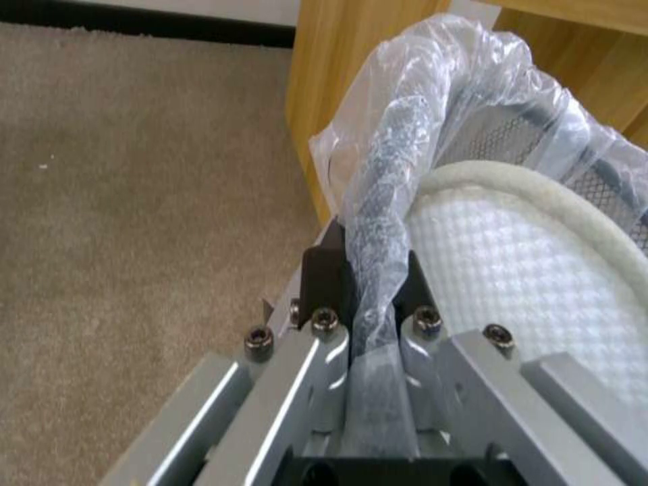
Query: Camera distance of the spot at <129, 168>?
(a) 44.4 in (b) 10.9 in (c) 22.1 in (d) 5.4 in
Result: (c) 22.1 in
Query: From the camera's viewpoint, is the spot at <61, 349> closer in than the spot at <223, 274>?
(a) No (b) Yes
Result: (b) Yes
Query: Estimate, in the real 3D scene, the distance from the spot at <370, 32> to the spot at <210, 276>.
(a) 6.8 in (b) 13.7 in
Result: (b) 13.7 in
